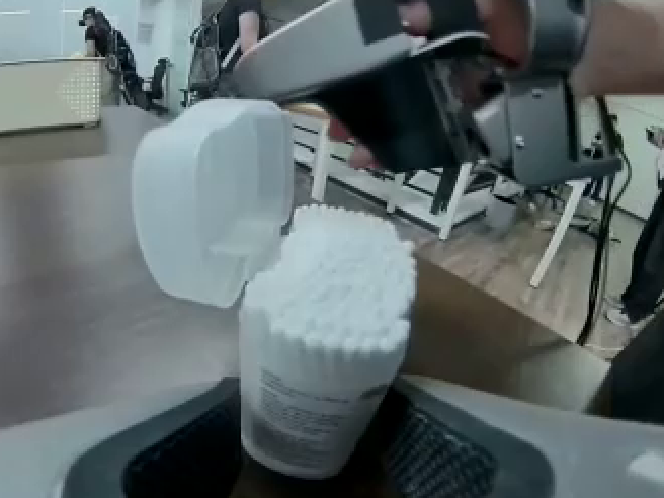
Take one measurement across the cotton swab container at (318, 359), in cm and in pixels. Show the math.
Actual size ~ 4.4 cm
Edge pixels: (239, 324), (401, 362)
Apparent size = sqrt((401 - 239)**2 + (362 - 324)**2) = 166 px
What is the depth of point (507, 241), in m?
2.446
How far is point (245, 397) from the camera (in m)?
0.095
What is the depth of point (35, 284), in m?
0.144
